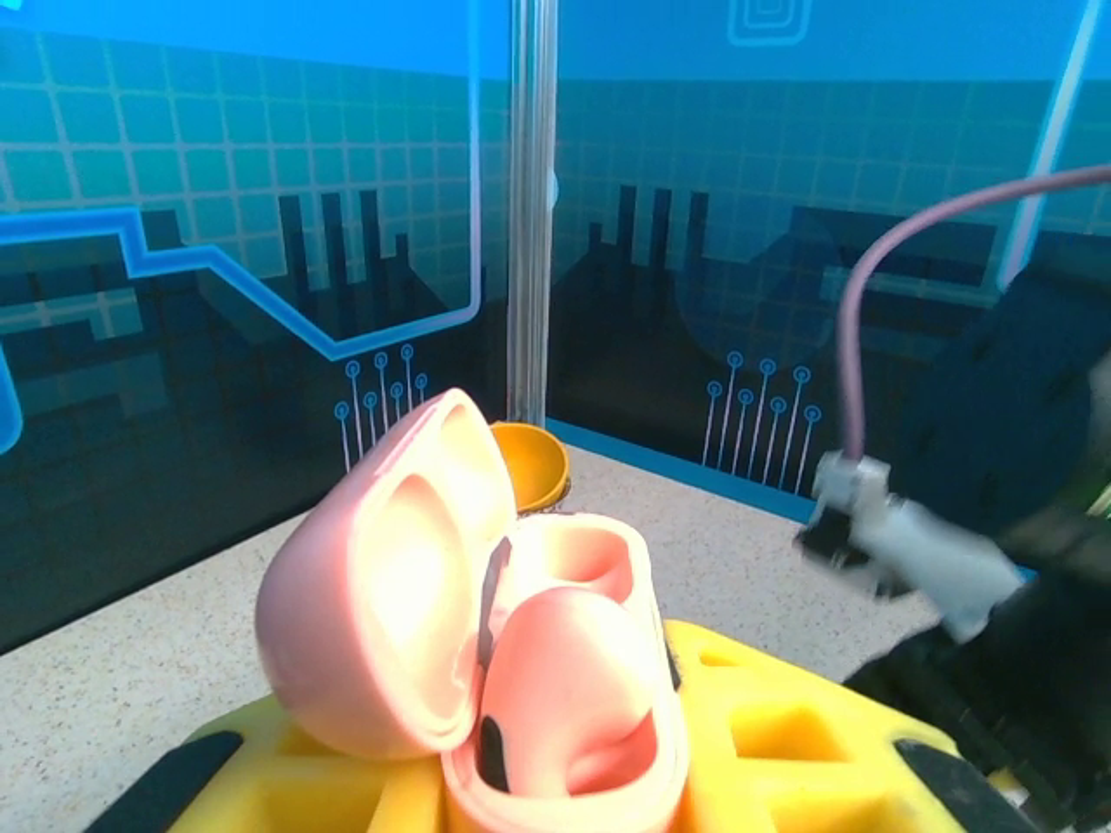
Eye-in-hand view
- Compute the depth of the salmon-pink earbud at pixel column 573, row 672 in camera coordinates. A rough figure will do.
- 6 cm
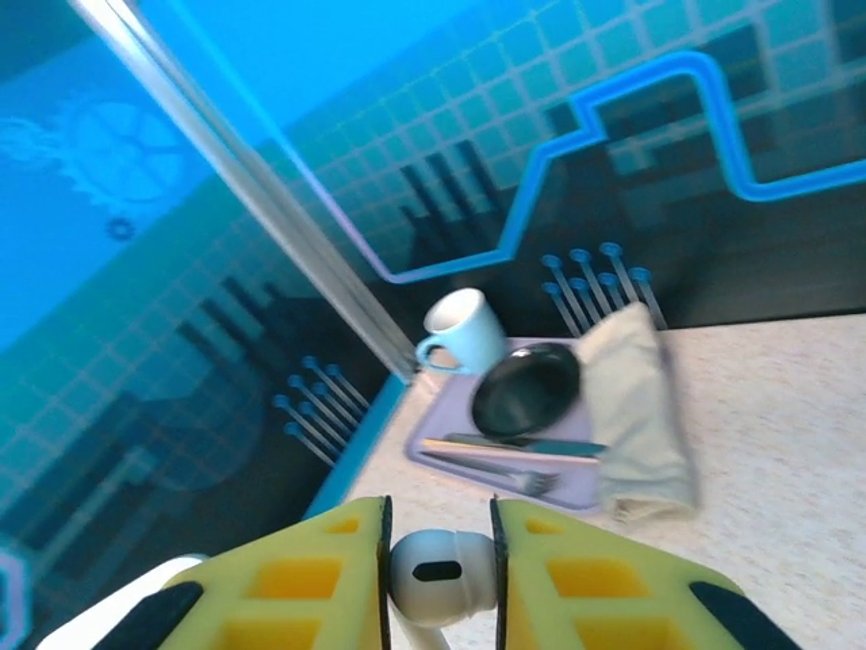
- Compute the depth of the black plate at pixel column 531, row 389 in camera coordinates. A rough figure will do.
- 65 cm
